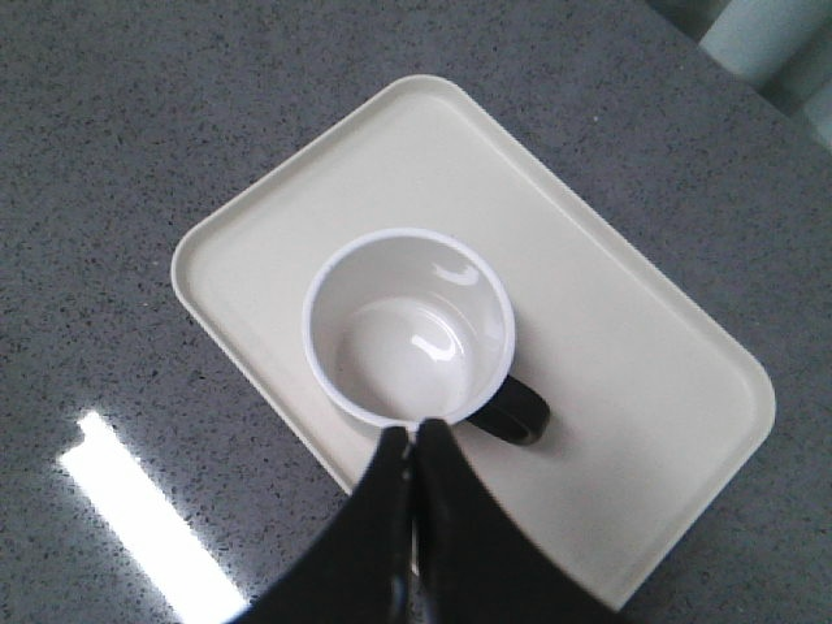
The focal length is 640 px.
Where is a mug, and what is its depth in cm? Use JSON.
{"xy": [408, 315], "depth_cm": 37.3}
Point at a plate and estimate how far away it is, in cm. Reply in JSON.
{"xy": [663, 406], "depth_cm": 36.6}
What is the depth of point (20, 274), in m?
0.370
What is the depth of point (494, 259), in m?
0.391
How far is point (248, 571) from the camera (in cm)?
32.5
